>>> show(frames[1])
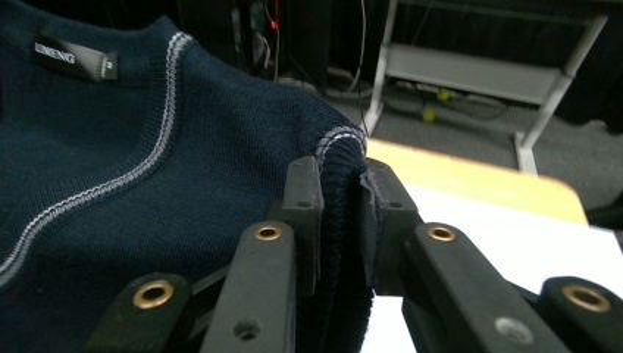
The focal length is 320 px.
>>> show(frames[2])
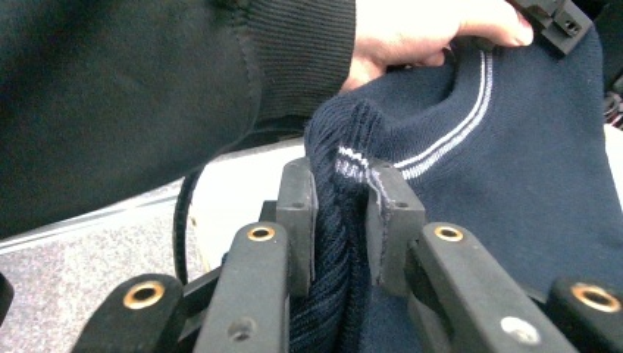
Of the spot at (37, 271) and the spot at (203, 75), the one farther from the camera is the spot at (37, 271).
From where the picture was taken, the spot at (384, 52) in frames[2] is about 16 cm away.
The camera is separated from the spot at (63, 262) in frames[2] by 91 cm.
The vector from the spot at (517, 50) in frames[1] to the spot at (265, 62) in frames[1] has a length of 126 cm.
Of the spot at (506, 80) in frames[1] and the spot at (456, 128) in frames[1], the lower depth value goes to the spot at (506, 80) in frames[1].
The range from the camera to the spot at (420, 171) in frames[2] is 15 cm.
